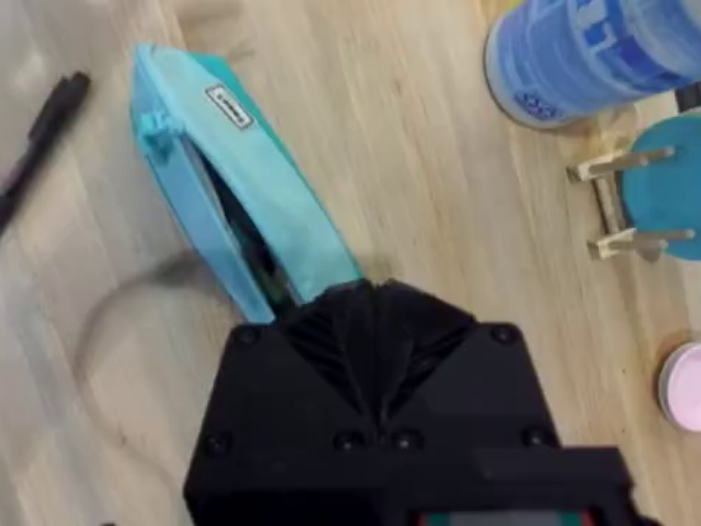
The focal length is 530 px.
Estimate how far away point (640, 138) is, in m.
0.431
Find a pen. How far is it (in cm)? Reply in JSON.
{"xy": [64, 101], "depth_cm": 34.7}
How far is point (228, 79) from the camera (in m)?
0.353
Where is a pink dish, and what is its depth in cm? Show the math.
Location: (697, 387)
Opposite edges: (698, 342), (698, 431)
Span in the image = 431 - 342 = 89 px
True span ≈ 8.1 cm
Distance = focal length × true span / span in the image = 530 × 8.1 / 89 = 48.2 cm
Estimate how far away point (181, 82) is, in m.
0.312
